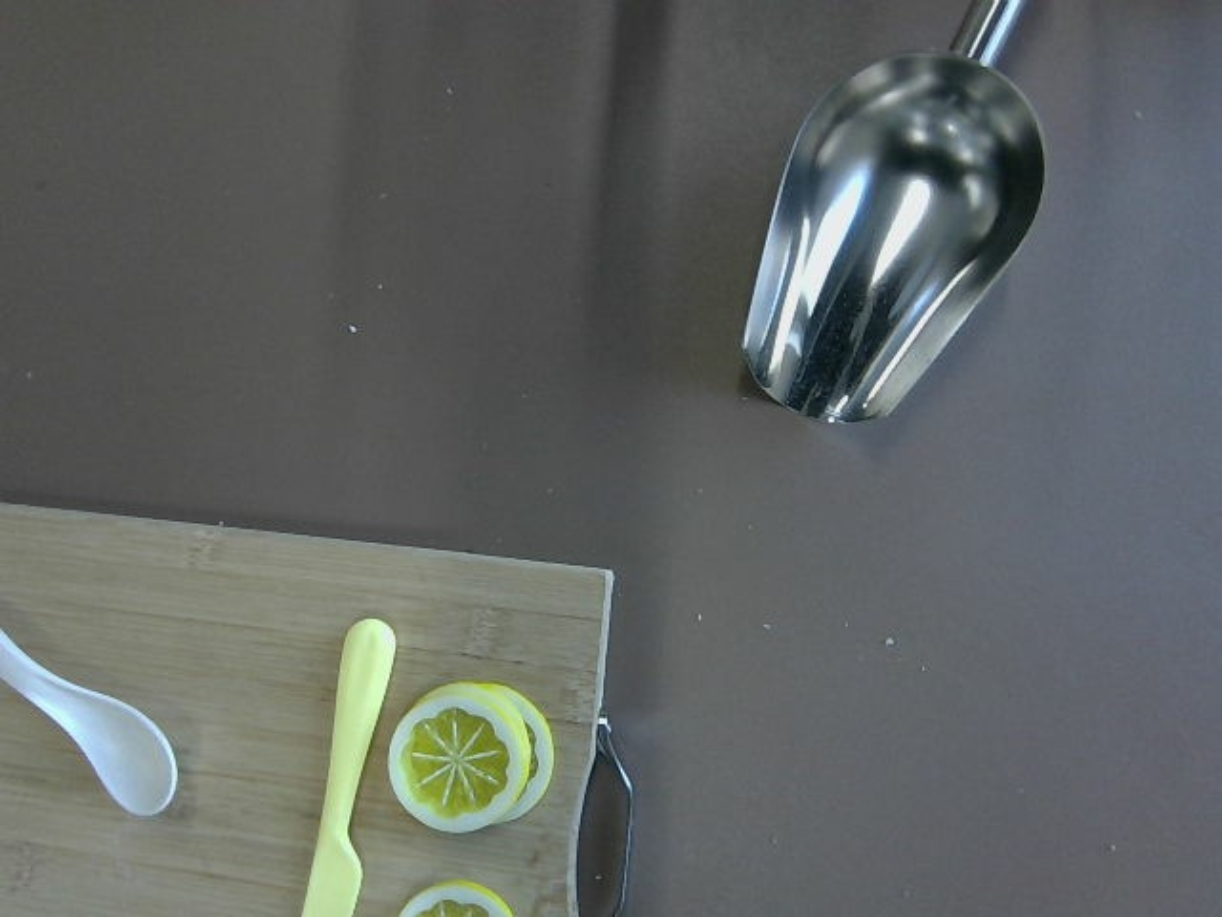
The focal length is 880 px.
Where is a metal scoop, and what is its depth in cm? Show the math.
Location: (905, 209)
Edges: (801, 128), (997, 274)
Span in pixels = √((997 - 801)² + (274 - 128)²) = 244 px
Physical span ≈ 9.6 cm
Distance from the camera = focal length · physical span / span in pixels = 880 · 9.6 / 244 = 34.6 cm
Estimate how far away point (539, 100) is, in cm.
40.4
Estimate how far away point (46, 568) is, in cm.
40.7
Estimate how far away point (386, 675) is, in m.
0.381
